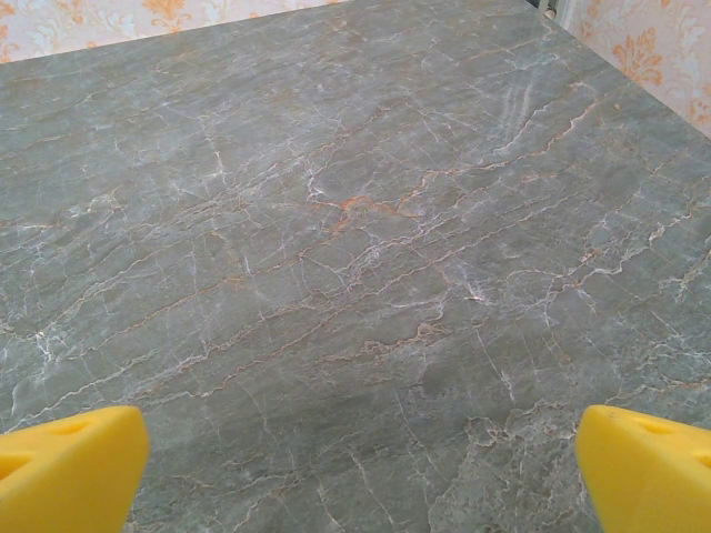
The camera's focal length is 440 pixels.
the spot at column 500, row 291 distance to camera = 19 cm.
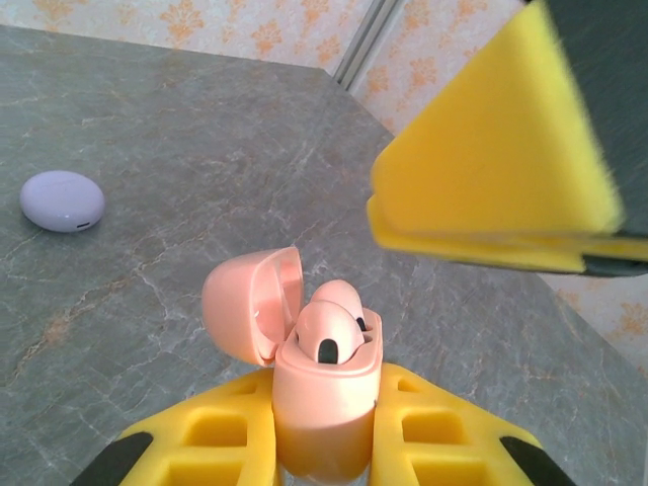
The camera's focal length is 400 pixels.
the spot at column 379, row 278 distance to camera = 40 cm.
